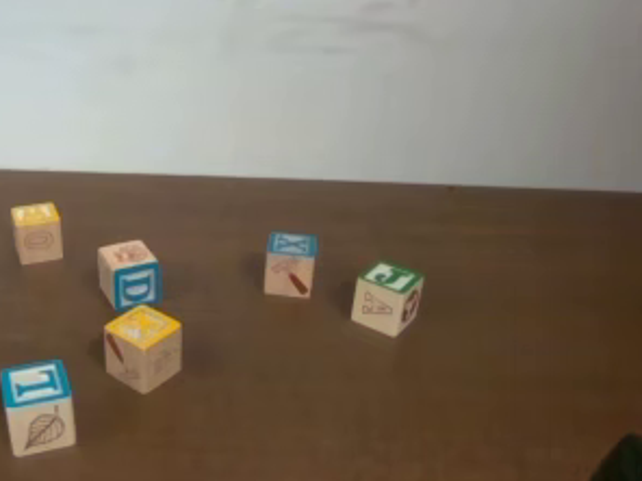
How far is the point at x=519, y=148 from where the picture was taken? 65.1cm
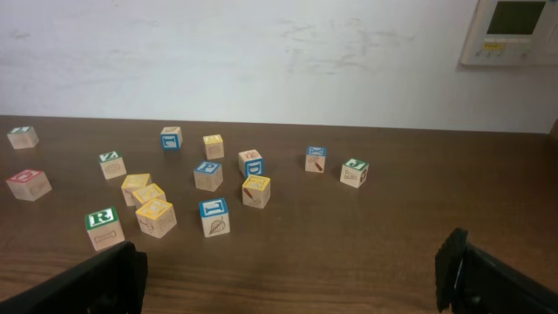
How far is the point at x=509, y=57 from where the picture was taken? 53.9cm
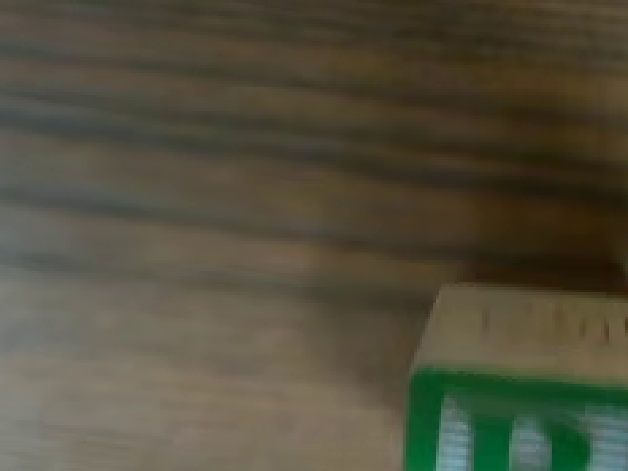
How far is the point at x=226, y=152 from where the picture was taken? 13.2cm
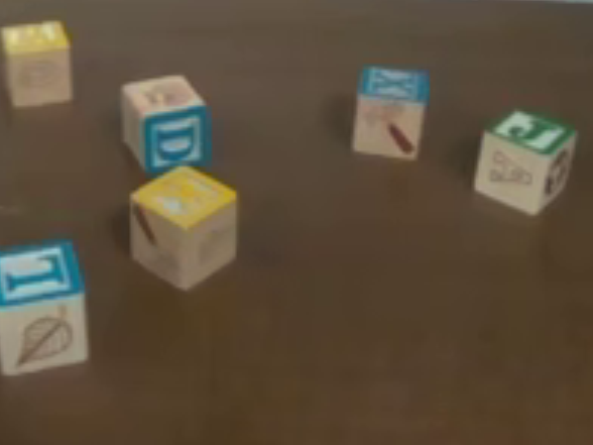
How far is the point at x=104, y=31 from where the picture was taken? 55.6cm
